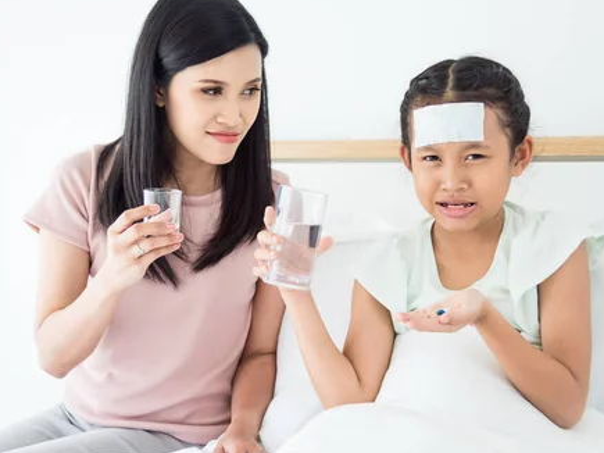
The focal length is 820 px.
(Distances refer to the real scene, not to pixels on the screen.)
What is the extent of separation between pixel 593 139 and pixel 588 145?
17 mm

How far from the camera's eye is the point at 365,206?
1.98 m

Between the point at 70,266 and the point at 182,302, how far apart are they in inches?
8.9

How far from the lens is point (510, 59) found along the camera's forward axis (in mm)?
1860

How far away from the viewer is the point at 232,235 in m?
1.60

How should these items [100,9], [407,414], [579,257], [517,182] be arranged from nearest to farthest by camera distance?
1. [407,414]
2. [579,257]
3. [517,182]
4. [100,9]

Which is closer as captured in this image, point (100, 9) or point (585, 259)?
point (585, 259)

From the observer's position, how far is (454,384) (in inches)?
49.7

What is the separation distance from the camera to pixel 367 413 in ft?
3.71

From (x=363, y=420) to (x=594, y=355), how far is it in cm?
58

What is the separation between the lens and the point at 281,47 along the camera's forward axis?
2.13 metres

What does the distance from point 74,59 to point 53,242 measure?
104cm

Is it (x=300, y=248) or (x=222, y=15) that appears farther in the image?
(x=222, y=15)

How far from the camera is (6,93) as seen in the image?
253 cm

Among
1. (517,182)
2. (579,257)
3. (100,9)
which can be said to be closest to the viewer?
(579,257)

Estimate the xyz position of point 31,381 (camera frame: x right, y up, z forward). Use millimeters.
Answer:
(-838, -479, 2537)

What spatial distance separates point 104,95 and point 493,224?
133cm

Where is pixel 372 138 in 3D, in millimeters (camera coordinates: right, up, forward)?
(175, 218, 2026)

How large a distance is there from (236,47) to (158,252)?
1.35ft

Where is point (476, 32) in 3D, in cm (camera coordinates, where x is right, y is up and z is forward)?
(40, 45, 189)

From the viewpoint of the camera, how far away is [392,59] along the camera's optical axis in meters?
1.99

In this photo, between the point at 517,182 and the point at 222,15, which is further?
the point at 517,182

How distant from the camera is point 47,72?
247 cm
